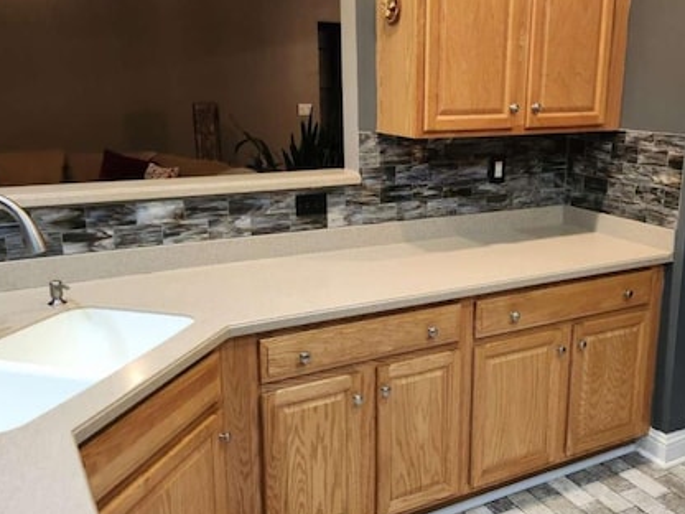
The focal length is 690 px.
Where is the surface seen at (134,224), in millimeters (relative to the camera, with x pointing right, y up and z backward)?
(-681, 107, -2338)

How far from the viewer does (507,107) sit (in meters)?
2.44

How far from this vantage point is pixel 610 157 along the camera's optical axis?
9.26 ft

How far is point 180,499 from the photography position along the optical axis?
1778 mm

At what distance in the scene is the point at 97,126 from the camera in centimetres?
560

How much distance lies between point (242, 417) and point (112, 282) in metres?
0.65

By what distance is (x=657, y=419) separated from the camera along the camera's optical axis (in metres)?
2.76

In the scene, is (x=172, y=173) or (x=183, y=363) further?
(x=172, y=173)

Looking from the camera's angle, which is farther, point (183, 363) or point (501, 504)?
point (501, 504)

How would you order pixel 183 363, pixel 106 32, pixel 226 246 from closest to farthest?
pixel 183 363, pixel 226 246, pixel 106 32

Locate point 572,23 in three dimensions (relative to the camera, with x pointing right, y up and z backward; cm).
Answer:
(85, 86, -248)

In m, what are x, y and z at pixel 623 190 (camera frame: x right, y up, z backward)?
(1.17, 0.28, -2.79)

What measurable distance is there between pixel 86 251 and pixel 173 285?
0.31m

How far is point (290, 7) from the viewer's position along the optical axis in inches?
226

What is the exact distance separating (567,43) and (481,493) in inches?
66.8

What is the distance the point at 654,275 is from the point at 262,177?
155cm

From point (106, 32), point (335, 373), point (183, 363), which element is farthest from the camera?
point (106, 32)

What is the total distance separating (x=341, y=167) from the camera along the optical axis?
2943 millimetres

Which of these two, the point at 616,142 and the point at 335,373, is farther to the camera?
the point at 616,142

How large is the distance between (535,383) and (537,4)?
1359mm

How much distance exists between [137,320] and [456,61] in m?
1.32

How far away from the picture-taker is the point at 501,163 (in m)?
2.89

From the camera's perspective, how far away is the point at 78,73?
18.0ft
